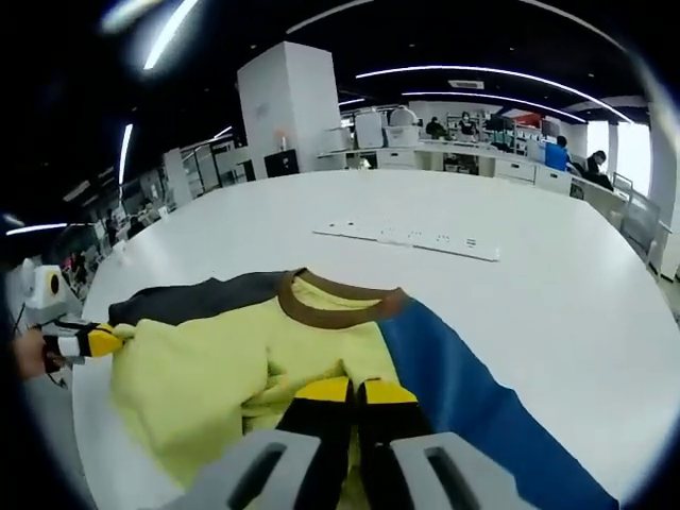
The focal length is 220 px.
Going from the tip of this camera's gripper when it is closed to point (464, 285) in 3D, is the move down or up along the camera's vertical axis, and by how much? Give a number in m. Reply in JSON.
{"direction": "up", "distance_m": 0.043}

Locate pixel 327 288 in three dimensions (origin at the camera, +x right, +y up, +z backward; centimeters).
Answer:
(-2.4, -1.6, -23.3)

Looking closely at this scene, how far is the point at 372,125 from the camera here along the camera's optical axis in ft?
6.242

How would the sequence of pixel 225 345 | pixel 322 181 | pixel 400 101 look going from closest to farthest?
pixel 225 345 < pixel 322 181 < pixel 400 101

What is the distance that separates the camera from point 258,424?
111 millimetres

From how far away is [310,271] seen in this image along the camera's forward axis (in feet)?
0.913

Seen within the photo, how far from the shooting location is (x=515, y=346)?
0.143 meters

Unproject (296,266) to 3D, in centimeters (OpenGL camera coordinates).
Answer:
(-7.2, 1.0, -29.2)

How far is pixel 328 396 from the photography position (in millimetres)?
86

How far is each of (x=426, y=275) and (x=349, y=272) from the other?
8.9cm

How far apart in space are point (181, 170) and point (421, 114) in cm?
687.2

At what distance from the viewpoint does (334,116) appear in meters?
2.619

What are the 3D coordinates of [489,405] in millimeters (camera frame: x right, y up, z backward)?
(90, -86, -107)

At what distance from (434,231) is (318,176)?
0.696m

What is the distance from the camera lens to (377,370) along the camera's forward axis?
14.6 cm

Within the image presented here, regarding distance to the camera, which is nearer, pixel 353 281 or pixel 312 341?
pixel 312 341

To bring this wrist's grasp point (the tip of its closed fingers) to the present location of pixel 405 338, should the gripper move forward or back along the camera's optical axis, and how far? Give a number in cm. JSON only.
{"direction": "forward", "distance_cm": 3.9}

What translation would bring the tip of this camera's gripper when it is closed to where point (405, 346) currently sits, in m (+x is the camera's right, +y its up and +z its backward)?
(0.030, 0.000, -0.033)

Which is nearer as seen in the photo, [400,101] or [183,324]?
[183,324]

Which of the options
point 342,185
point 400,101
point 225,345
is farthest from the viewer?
point 400,101

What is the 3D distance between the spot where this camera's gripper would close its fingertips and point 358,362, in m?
0.026

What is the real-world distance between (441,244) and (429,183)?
379 mm

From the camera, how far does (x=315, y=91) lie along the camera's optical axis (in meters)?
2.210

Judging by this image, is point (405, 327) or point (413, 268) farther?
point (413, 268)

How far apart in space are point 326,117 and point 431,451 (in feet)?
10.900

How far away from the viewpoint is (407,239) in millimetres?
312

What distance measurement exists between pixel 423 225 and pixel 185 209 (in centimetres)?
132.7
